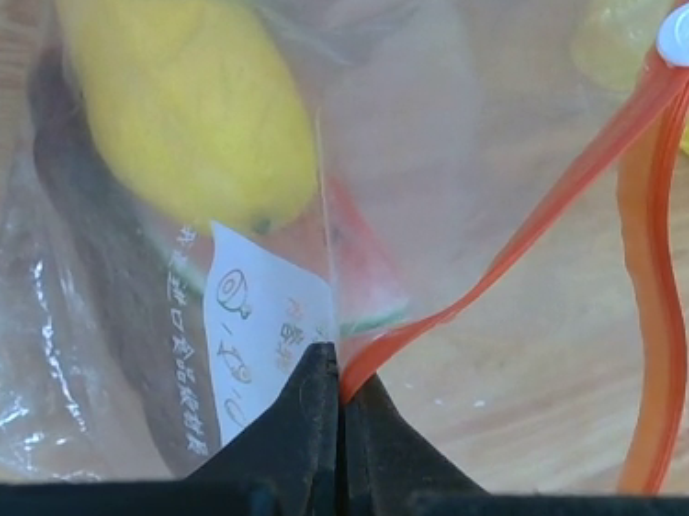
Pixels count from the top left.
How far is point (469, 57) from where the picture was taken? 37.7 centimeters
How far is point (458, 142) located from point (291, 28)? 10.1 centimeters
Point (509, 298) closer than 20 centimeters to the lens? No
